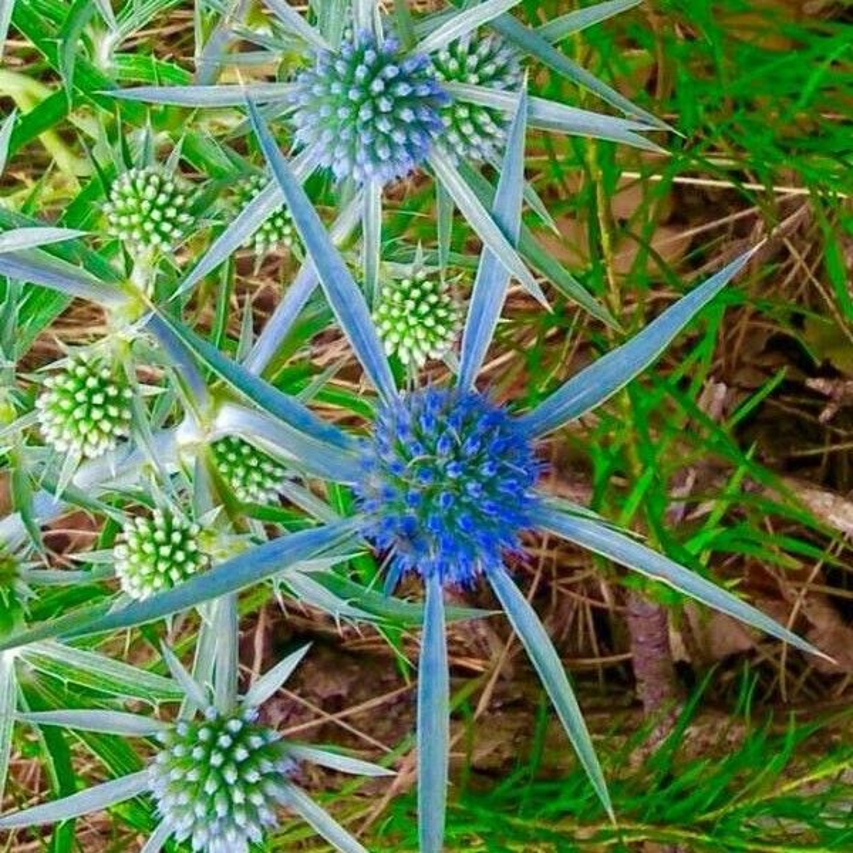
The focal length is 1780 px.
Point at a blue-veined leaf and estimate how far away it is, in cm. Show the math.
Location: (329, 267)
Edge pixels: (249, 105), (391, 398)
Size in the image = √((391 - 249)² + (398 - 105)²) = 326 px
Actual size ≈ 2.8 cm
Distance from the camera = focal length × actual size / size in the image = 1780 × 2.8 / 326 = 15.3 cm
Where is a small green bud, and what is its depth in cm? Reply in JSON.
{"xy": [86, 407], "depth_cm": 17.7}
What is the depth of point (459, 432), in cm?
16.0
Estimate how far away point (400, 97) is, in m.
0.17
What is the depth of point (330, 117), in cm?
17.6
